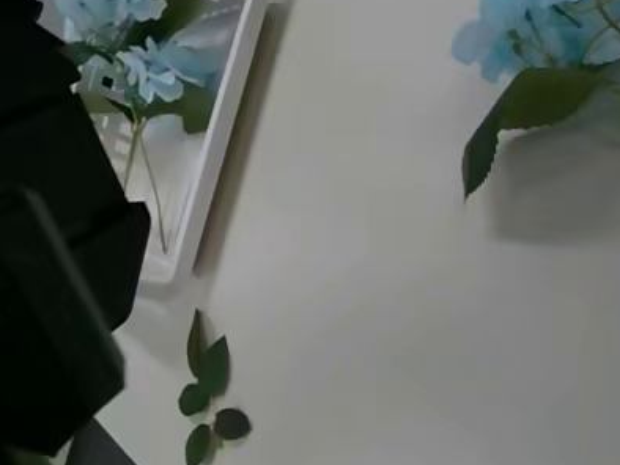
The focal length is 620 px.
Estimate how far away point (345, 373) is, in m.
0.450
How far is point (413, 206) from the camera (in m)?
0.431
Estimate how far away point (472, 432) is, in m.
0.358
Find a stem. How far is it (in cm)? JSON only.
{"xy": [148, 168], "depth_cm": 80.6}
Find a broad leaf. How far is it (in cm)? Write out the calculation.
Pixel: (227, 423)
Edge pixels: (232, 409), (232, 440)
Apparent span = 440 - 409 = 31 px
Real span ≈ 2.7 cm
Depth = focal length × real span / apparent span = 620 × 2.7 / 31 = 54.0 cm
